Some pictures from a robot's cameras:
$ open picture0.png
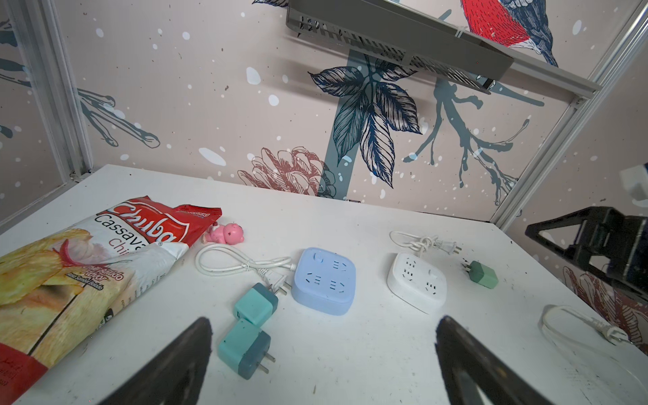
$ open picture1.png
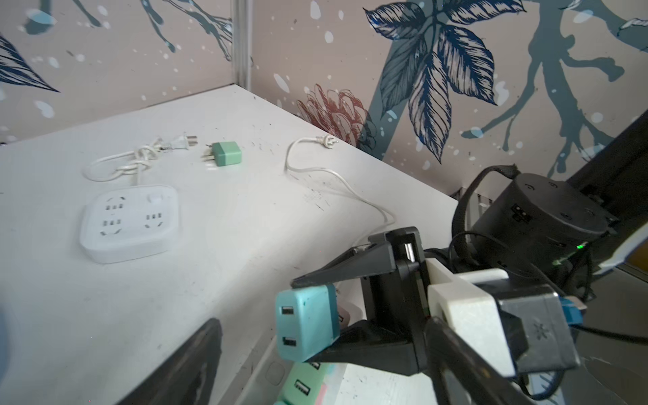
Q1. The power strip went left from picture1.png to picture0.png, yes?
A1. no

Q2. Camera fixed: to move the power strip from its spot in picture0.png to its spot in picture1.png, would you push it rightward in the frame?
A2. no

